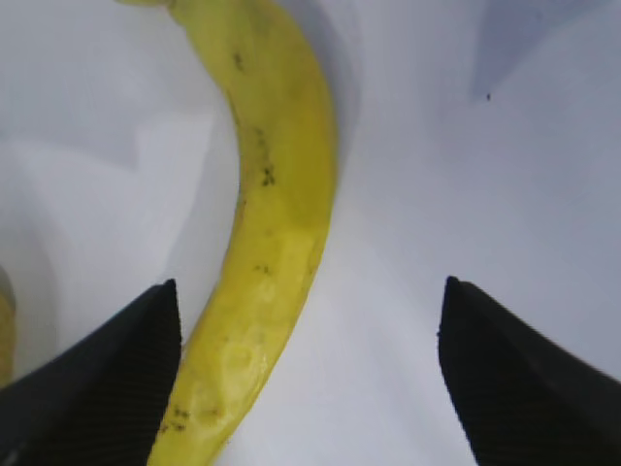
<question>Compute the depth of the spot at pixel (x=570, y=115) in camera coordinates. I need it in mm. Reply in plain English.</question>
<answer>The distance from the camera to the spot at pixel (x=570, y=115) is 175 millimeters.</answer>
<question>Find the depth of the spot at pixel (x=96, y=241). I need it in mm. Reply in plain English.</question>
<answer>The range from the camera to the spot at pixel (x=96, y=241) is 189 millimeters.</answer>
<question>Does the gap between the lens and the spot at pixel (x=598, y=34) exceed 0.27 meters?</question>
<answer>no</answer>
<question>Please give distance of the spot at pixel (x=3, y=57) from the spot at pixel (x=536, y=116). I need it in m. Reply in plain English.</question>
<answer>The direct distance between the spot at pixel (x=3, y=57) and the spot at pixel (x=536, y=116) works out to 0.197 meters.</answer>
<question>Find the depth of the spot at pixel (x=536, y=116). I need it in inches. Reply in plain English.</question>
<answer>From where the picture was taken, the spot at pixel (x=536, y=116) is about 6.9 inches away.</answer>
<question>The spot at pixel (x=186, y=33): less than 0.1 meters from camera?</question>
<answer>no</answer>
